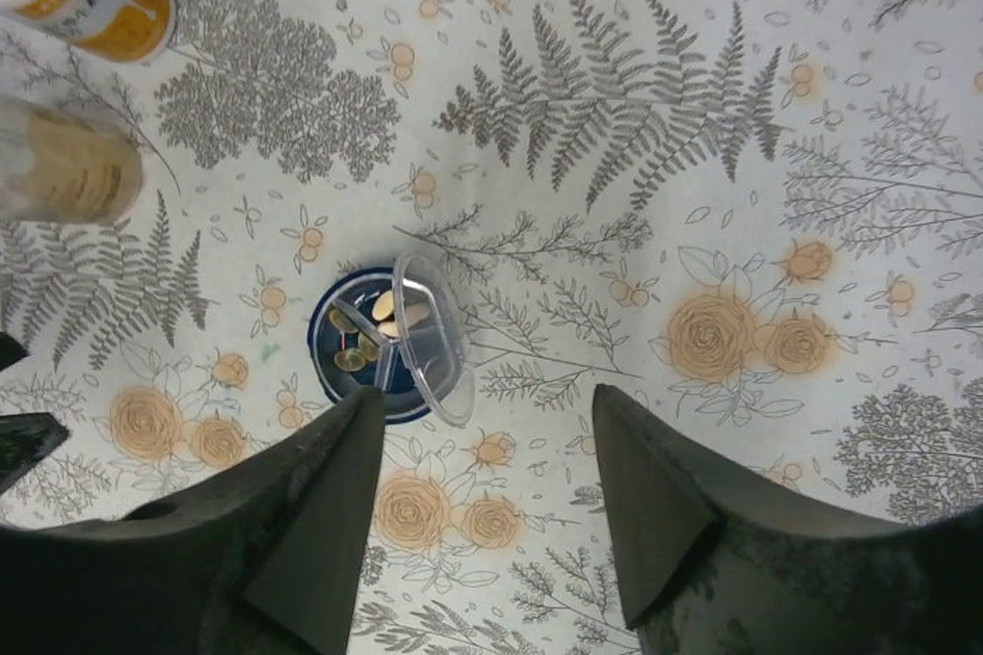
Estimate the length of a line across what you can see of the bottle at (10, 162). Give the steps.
True span ≈ 4.8 cm
Endpoints: (3, 218), (20, 98)
Span in the image = √((20 - 3)² + (218 - 98)²) = 121 px
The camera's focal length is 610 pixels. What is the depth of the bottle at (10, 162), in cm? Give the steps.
Distance = focal length × true span / span in the image = 610 × 4.8 / 121 = 24.2 cm
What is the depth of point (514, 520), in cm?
30.7
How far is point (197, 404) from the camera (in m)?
0.313
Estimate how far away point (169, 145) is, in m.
0.297
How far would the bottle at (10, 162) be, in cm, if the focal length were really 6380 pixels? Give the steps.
Distance = focal length × true span / span in the image = 6380 × 4.8 / 121 = 253.1 cm
